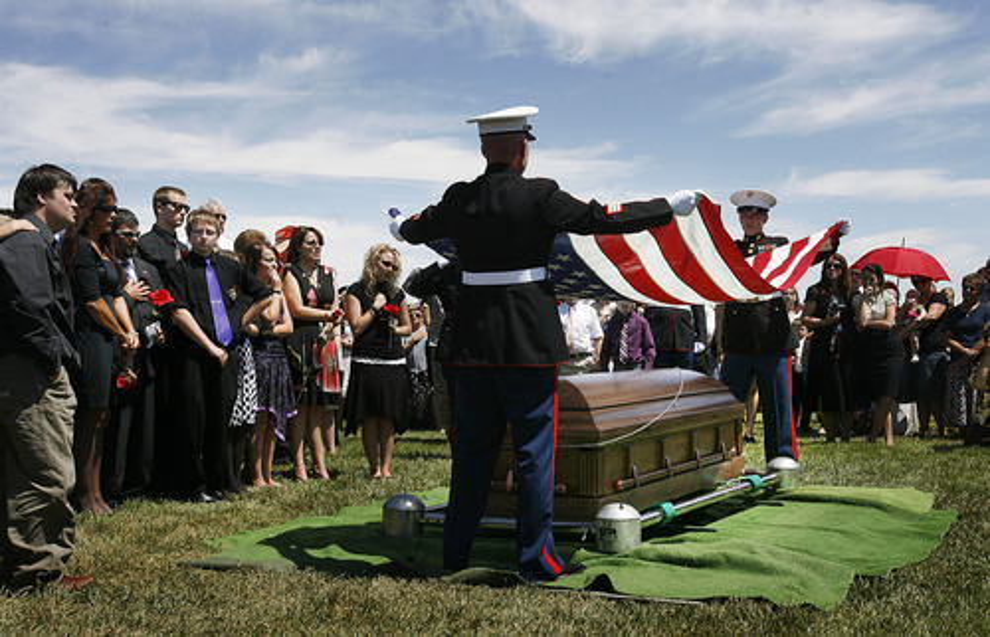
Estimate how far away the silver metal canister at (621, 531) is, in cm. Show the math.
Edge pixels: (618, 502), (618, 554)
Actual span ≈ 22.9 cm
Span in the image = 554 - 502 = 52 px
Focal length ≈ 990 px
Depth = focal length × actual span / span in the image = 990 × 22.9 / 52 = 436.0 cm
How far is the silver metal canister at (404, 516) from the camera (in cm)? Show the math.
Edge pixels: (403, 493), (403, 538)
Actual span ≈ 21.5 cm
Span in the image = 538 - 493 = 45 px
Depth = focal length × actual span / span in the image = 990 × 21.5 / 45 = 473.0 cm
